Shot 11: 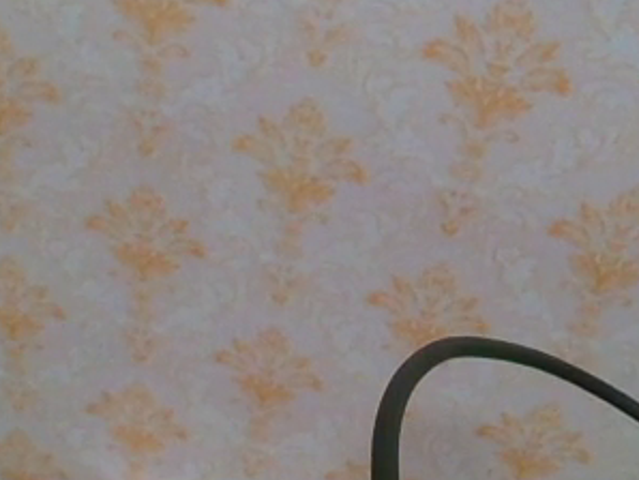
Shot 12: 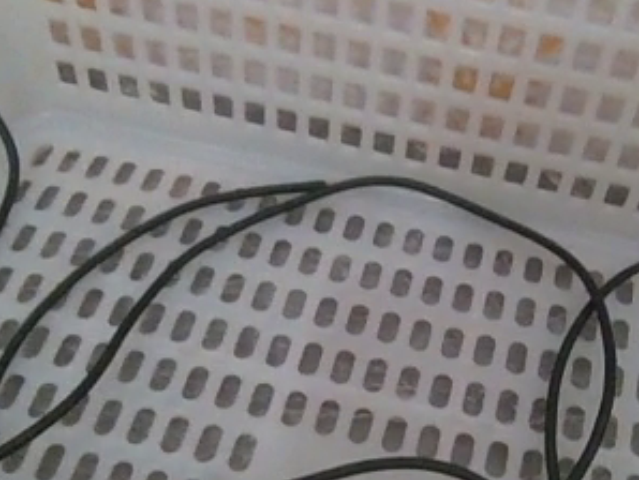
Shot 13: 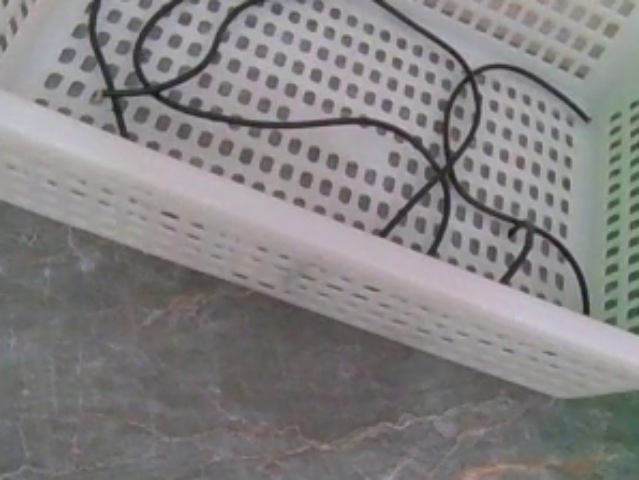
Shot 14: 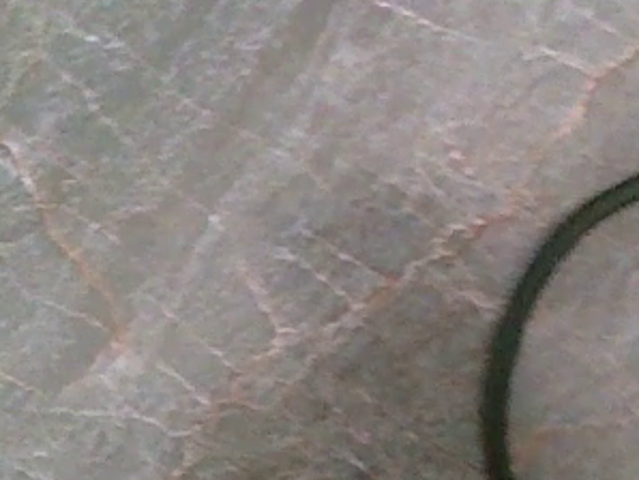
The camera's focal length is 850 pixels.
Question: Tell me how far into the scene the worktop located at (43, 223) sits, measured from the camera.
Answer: 11.3 cm.

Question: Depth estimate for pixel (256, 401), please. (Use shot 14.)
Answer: 11.0 cm.

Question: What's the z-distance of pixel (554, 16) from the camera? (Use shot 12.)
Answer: 22.4 cm.

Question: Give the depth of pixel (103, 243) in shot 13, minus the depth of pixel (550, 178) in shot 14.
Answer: 23.7 cm.

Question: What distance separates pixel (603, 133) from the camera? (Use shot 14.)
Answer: 10.8 cm.

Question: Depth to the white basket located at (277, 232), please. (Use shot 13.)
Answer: 24.8 cm.

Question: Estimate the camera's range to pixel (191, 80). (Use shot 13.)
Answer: 39.4 cm.

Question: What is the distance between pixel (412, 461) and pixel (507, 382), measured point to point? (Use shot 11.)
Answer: 7.7 cm.

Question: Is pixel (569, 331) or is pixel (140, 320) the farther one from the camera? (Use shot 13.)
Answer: Pixel (140, 320).

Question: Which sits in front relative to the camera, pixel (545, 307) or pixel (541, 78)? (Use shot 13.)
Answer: Pixel (545, 307).

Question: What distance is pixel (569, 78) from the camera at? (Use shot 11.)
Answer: 33.0 cm.

